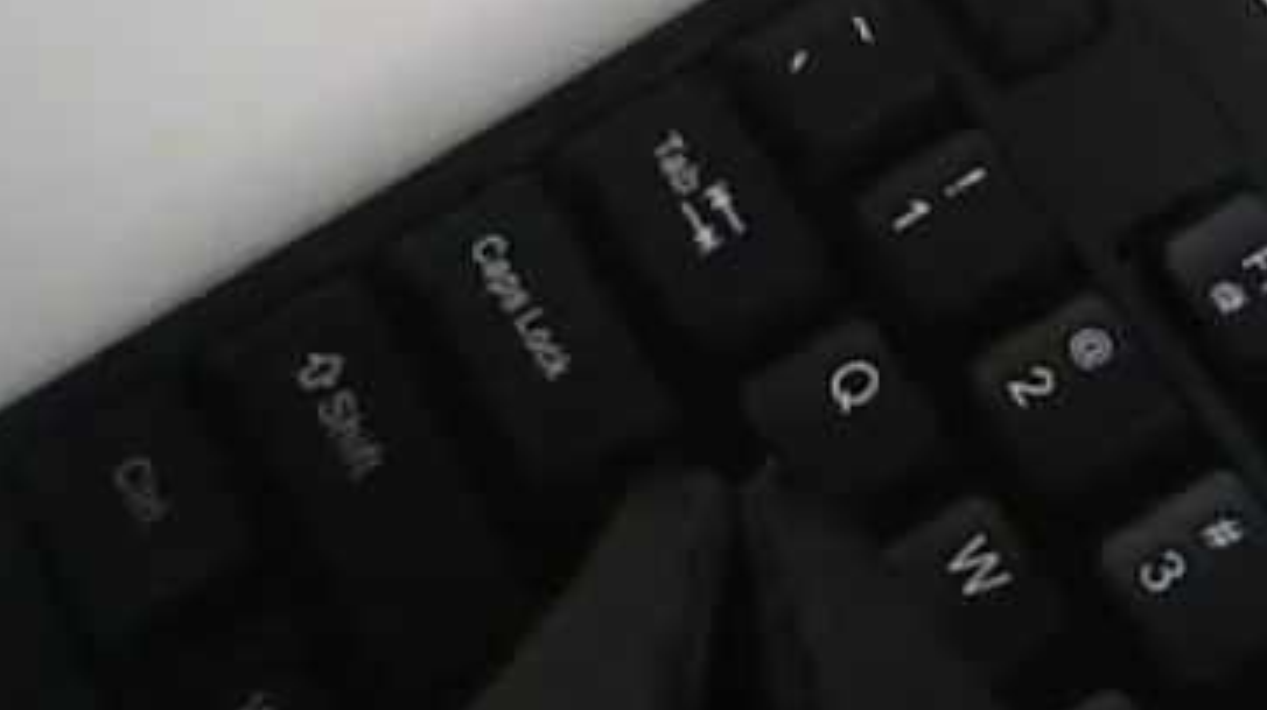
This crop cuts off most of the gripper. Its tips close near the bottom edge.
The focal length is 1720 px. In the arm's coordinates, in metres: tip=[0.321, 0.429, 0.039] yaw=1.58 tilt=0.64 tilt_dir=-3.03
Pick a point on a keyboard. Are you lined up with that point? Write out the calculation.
Keyboard: at (978, 218)
Where the gripper would land if it went straight down: (749, 687)
Gap right in the image ≈ 0.021 m
Gap up in the image ≈ 0.042 m
Image right, in the arm's axes = (cos(yaw), sin(yaw)) = (cos(1.58), sin(1.58)) = (-0.009, 1.000)
Image up, in the arm's axes = (-sin(yaw), cos(yaw)) = (-1.000, -0.009)
Move = gap right × image right + gap up × image up = 0.021 × (-0.009, 1.000) + 0.042 × (-1.000, -0.009) = (-0.042, 0.021) m
Target = tip + move = (0.321, 0.429) + (-0.042, 0.021) = (0.279, 0.450) m
Distance to move = √((-0.042)² + 0.021²) = 0.047 m
Lined up (within 0.02 m)? 0.047 ≥ 0.02, so no
